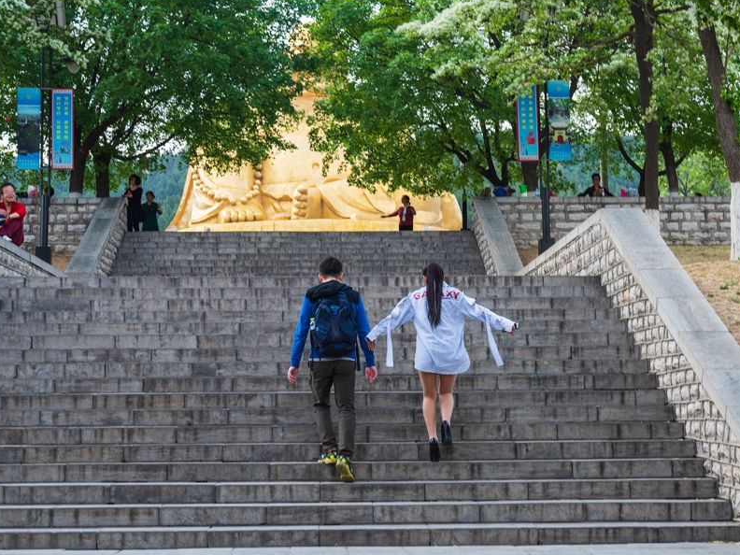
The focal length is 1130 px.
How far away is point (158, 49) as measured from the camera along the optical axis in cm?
2492

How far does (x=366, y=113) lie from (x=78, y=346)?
16.8m

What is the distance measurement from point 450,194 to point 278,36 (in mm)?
6996

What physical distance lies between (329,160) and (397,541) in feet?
73.8

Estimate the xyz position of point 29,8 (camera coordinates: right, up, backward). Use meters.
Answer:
(-5.73, 4.52, -19.09)

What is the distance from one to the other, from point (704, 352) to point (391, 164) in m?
19.9

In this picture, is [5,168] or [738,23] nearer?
[738,23]

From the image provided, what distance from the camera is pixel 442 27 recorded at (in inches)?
896

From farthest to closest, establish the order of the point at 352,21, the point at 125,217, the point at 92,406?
the point at 352,21 → the point at 125,217 → the point at 92,406

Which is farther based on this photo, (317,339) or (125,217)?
(125,217)

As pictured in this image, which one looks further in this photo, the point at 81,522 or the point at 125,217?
the point at 125,217

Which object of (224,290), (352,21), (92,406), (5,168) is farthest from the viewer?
(5,168)

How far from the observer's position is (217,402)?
10.4 m

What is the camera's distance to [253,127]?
1110 inches

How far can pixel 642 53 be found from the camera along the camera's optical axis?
22.3m

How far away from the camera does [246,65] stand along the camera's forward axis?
26599 millimetres

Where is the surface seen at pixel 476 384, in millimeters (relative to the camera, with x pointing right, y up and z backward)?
(1022, -1031, -10830)

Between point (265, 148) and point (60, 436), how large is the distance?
20001 mm

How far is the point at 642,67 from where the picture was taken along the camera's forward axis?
22.7m

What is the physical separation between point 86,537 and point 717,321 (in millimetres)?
5920

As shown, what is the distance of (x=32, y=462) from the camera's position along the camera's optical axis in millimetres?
9249

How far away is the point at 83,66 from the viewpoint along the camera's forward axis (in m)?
24.6

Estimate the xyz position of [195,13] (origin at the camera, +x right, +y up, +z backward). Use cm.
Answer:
(-396, 600, -2570)
